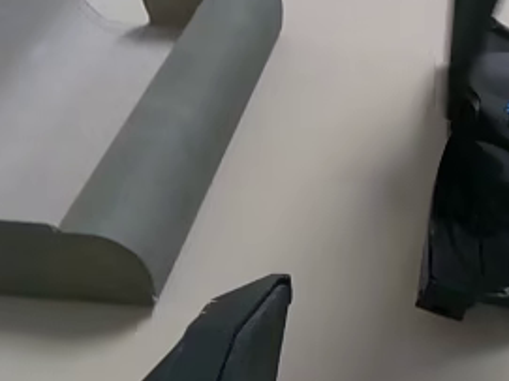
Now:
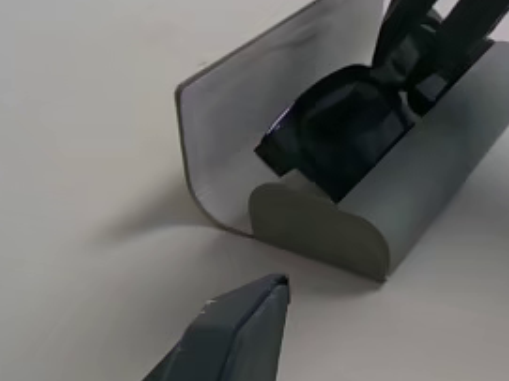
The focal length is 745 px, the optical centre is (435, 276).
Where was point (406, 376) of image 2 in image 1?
out of view
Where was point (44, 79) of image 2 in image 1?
out of view
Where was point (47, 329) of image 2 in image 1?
out of view
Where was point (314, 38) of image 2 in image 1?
out of view
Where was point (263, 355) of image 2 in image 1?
on the gripper
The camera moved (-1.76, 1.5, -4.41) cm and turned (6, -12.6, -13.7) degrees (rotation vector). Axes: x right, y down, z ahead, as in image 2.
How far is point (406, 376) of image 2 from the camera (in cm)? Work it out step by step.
Same point in image 1: out of view, so can't triangulate
Estimated depth ≈ 24.1 cm
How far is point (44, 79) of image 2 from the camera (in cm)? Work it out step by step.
Same point in image 1: out of view, so can't triangulate
Estimated depth ≈ 37.1 cm
